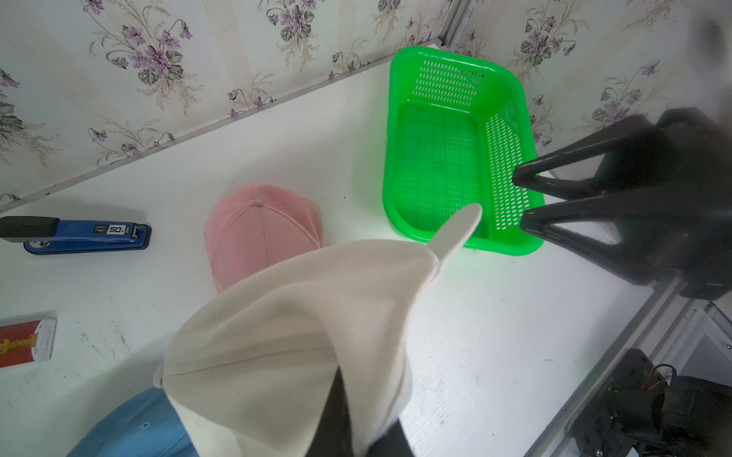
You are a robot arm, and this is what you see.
(1) What depth does the camera see the point at (112, 54) at in inches?
Solution: 13.8
(2) depth from camera for the point at (514, 417)
I need it in inches.
Solution: 15.5
(3) How far away from the viewer does the point at (385, 371) sit in inches?
Solution: 2.7
(4) Say how much deeper the point at (320, 27) sits than the point at (219, 242). I need it in inches.
Solution: 6.9
(5) Using depth, how far is the point at (112, 54) from the point at (514, 417) in inches?
Solution: 30.0
(6) Is the point at (503, 213) at less than 8.9 inches from the camera? (yes/no)
Solution: no
(7) Range to the point at (62, 178) in inches?
Solution: 16.8
